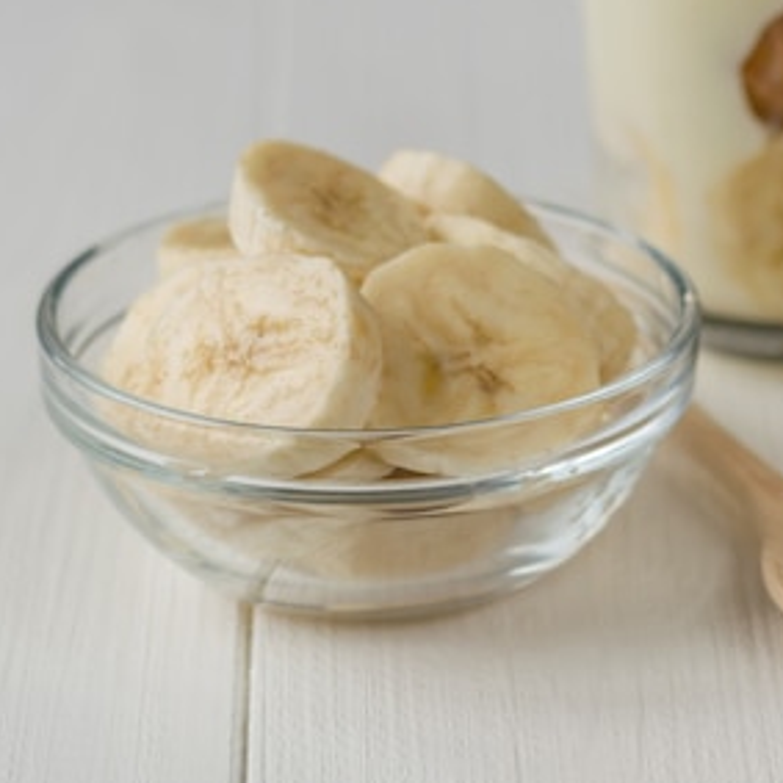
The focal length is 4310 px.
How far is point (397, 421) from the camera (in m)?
0.59
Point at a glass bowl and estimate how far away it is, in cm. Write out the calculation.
Location: (374, 507)
Edges: (81, 452), (673, 424)
Apparent size = √((673 - 81)² + (452 - 424)²) = 593 px
Actual size ≈ 8.2 cm
Distance from the camera = focal length · actual size / apparent size = 4310 · 8.2 / 593 = 59.6 cm
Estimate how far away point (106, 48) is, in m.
0.81
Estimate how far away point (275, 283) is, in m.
0.59
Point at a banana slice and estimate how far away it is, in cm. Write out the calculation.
Location: (250, 361)
Edges: (103, 363), (380, 361)
Apparent size = √((380 - 103)² + (363 - 361)²) = 277 px
Actual size ≈ 3.8 cm
Distance from the camera = focal length · actual size / apparent size = 4310 · 3.8 / 277 = 59.1 cm
